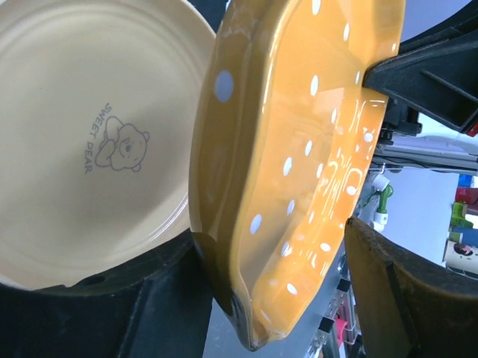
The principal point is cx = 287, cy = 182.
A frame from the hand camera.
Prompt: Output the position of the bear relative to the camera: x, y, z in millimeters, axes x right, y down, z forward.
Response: (-110, -27, 217)

